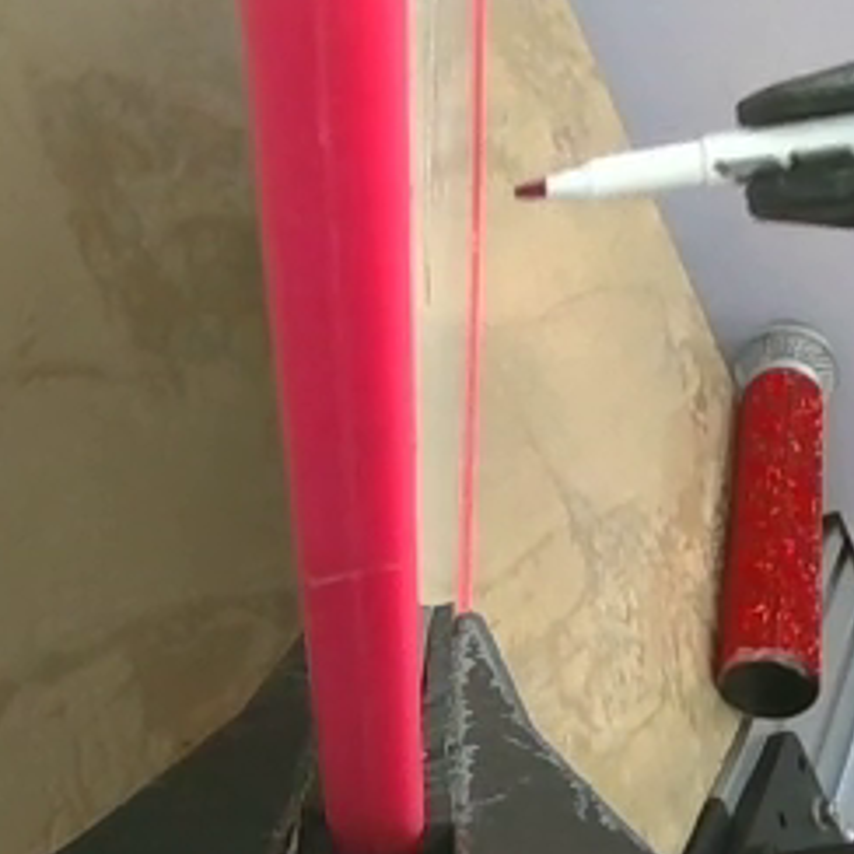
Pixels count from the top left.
[request] Which way should a virtual pan shift the view, left or right, so that the red glittery tube drifts toward the centre?
A: left B: right
[reply] B
[request] From which side should air be blown at the red glittery tube to move it away from the photo's middle, right or left?
A: left B: right
[reply] A
